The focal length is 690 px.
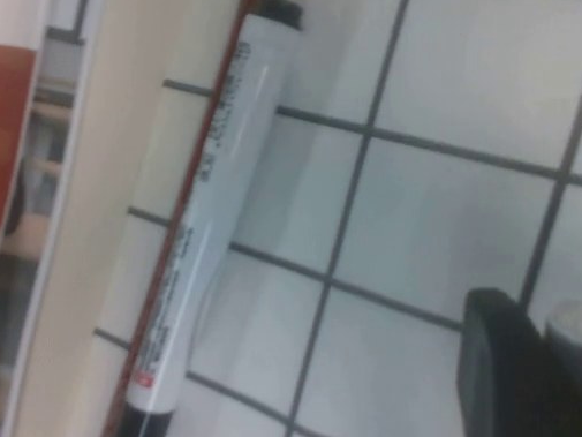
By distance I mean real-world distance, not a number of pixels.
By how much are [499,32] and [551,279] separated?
2.52 inches

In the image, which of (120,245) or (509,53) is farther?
(120,245)

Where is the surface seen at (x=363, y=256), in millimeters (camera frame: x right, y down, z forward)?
(21, 11, 197)

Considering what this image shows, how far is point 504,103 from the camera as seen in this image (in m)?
0.18

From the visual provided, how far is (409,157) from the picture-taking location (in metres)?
0.19

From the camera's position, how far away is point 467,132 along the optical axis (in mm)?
184

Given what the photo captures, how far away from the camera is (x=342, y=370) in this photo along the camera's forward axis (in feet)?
0.66

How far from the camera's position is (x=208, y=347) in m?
0.22

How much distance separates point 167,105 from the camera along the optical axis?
0.23m

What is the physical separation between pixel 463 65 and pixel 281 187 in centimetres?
6.3

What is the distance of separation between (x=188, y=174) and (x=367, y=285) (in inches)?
2.71

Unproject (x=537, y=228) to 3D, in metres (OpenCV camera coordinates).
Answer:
(0.061, 0.003, 0.175)

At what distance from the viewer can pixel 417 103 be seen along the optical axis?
0.623 feet

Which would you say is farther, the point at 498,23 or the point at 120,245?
the point at 120,245

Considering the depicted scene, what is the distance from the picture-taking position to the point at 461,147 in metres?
0.18

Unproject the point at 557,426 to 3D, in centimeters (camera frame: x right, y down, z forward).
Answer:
(2.6, 2.0, 6.9)

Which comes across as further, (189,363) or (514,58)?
(189,363)

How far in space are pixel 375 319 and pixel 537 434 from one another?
0.13 m

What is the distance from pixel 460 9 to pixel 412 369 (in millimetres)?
97

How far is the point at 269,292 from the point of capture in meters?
0.21

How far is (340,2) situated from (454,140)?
2.09 inches
